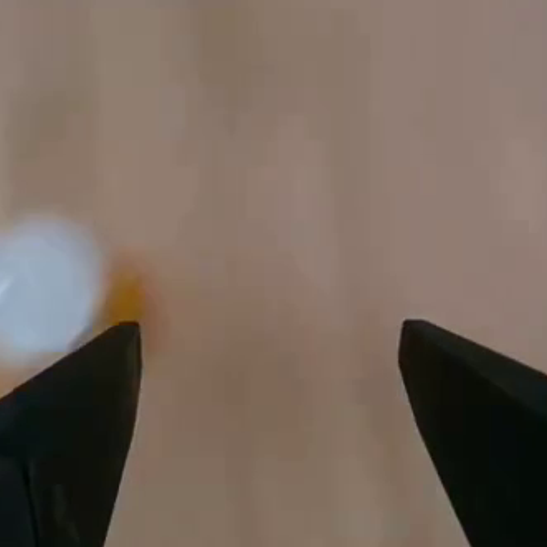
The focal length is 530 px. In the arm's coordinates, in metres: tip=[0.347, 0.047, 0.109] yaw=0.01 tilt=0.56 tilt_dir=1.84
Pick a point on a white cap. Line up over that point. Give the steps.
White cap: pixel (35, 288)
Where the gripper would land: (293, 342)
Gap right in the image ~ -0.081 m
Gap up in the image ~ 0.017 m
Image right, in the arm's axes = (cos(yaw), sin(yaw)) = (cos(0.01), sin(0.01)) = (1.000, 0.010)
Image up, in the arm's axes = (-sin(yaw), cos(yaw)) = (-0.010, 1.000)
Move = gap right * image right + gap up * image up = -0.081 * (1.000, 0.010) + 0.017 * (-0.010, 1.000) = (-0.081, 0.016) m
Goal = tip + move = (0.347, 0.047) + (-0.081, 0.016) = (0.266, 0.063) m
Distance to move = sqrt((-0.081)**2 + 0.016**2) = 0.083 m
Lined up already (within 0.02 m)? 0.083 >= 0.02, so no
